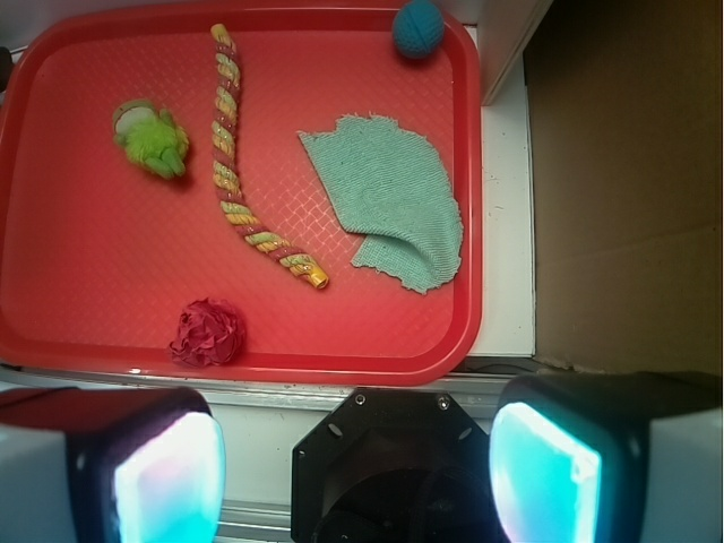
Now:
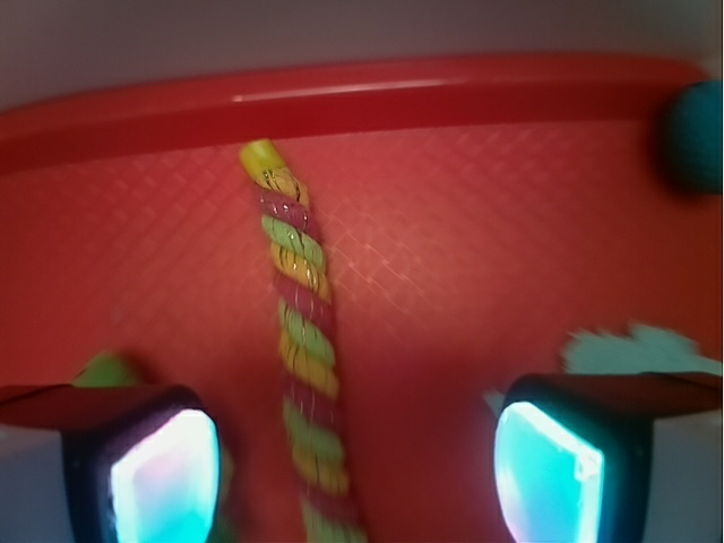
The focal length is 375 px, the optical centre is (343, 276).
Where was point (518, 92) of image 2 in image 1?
[328, 17]
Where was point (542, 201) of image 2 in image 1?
[336, 65]
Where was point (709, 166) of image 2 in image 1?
[403, 43]
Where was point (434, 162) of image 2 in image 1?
[290, 45]
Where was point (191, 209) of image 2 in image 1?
[184, 56]
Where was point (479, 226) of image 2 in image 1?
[305, 72]
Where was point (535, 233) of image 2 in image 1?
[330, 77]
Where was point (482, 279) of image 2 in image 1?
[303, 93]
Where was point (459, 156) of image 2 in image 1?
[302, 44]
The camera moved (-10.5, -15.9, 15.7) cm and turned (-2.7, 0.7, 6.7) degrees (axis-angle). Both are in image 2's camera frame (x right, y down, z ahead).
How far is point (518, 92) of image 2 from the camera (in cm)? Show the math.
Same point in image 1: (328, 17)
Lens distortion: too large to triangulate
Depth ≈ 12.9 cm
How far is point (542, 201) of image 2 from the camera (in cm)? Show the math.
Same point in image 1: (336, 65)
Lens distortion: small
Without the rotation = (336, 65) rotated by (2.7, -0.7, -6.7) degrees = (305, 44)
Parallax in x = 305 − 542 = -237 px
Pixels from centre = 305 − 343 = -38 px
Depth = (focal length × move right − pixels from centre × move ahead) / parallax = (375 × (-10.5) − (-38) × 15.7) / (-237) = (-3937.5 − (-596.6)) / (-237) = -3340.9 / (-237) = 14.1 cm
